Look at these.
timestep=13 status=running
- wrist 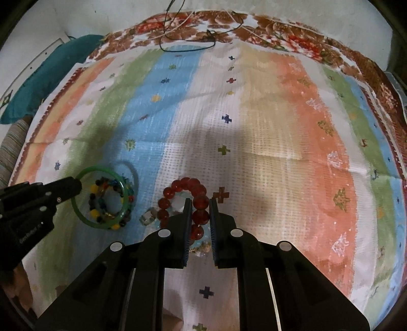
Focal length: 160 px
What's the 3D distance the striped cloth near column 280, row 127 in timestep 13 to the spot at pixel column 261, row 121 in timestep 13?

Around 1.2 inches.

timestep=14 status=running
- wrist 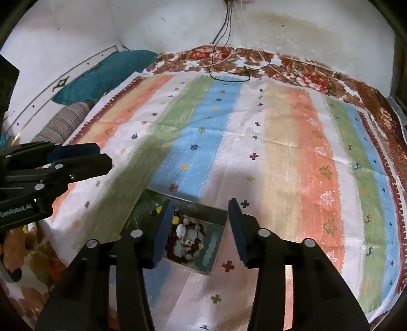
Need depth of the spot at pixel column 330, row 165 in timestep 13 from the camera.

Around 7.1 inches.

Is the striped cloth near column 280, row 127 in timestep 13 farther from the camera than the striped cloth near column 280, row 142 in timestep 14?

No.

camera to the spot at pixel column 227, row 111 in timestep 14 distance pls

Around 17.3 inches.

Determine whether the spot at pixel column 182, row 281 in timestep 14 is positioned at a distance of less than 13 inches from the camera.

Yes.

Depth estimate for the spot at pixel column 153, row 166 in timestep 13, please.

Around 7.8 inches.

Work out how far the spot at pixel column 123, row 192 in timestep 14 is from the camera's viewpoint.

Around 11.7 inches.

